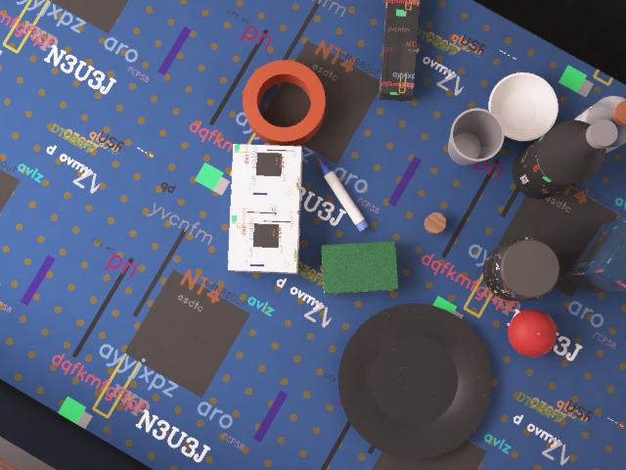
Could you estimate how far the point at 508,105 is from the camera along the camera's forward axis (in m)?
1.301

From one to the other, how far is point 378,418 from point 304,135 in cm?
40.7

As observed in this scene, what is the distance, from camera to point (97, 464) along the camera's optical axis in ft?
3.770

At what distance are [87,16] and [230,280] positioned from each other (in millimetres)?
440

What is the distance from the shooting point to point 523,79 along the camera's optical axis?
4.223ft

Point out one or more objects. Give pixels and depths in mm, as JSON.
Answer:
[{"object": "cup", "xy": [475, 136], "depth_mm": 1297}, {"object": "jar", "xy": [521, 269], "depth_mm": 1166}]

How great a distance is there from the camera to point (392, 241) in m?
1.252

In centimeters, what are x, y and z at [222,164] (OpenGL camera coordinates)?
(-13.0, 10.1, -130.2)

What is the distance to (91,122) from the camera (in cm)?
130.9

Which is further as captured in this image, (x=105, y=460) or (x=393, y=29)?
(x=393, y=29)

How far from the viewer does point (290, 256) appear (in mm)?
1227

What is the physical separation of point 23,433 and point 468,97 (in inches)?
29.68

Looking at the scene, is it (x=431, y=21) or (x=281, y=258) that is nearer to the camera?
(x=281, y=258)

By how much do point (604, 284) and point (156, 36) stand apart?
0.717 m

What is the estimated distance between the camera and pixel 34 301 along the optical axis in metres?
1.290

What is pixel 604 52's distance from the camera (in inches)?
71.53

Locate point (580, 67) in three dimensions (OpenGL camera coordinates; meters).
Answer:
(0.387, 0.243, -1.309)
